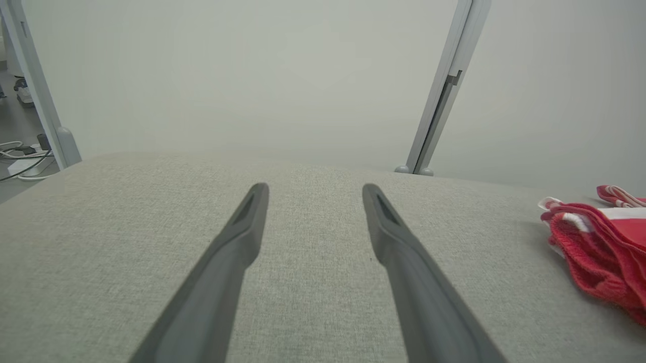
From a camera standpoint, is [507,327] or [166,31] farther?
[166,31]

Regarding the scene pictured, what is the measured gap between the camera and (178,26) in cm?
54.3

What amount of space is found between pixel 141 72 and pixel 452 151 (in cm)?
83.1

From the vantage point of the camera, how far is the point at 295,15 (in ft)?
1.74

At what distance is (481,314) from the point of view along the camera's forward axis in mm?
184

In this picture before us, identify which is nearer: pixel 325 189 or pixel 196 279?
pixel 196 279

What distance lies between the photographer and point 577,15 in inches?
19.96

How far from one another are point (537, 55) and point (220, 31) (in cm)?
72.3

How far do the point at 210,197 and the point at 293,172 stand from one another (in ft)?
0.39

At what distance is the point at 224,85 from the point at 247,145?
0.17m

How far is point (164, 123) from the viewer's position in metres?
0.67

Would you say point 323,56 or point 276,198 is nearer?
point 276,198

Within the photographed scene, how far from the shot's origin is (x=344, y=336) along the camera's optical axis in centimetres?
16.4

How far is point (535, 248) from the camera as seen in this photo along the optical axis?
0.835 feet

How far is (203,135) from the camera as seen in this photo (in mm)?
678

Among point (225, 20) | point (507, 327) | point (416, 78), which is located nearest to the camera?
point (507, 327)

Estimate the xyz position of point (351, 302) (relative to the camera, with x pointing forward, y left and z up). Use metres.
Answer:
(0.185, -0.021, -0.095)

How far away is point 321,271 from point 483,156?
2.210ft

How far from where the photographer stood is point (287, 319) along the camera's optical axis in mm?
170

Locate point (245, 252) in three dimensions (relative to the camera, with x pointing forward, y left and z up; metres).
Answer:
(0.077, 0.024, -0.024)

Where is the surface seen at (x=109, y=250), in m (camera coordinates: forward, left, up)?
(0.205, 0.181, -0.064)

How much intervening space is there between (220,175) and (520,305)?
342mm

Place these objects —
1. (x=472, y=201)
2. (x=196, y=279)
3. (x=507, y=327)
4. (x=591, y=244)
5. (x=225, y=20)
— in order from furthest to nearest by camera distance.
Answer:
1. (x=225, y=20)
2. (x=472, y=201)
3. (x=591, y=244)
4. (x=507, y=327)
5. (x=196, y=279)
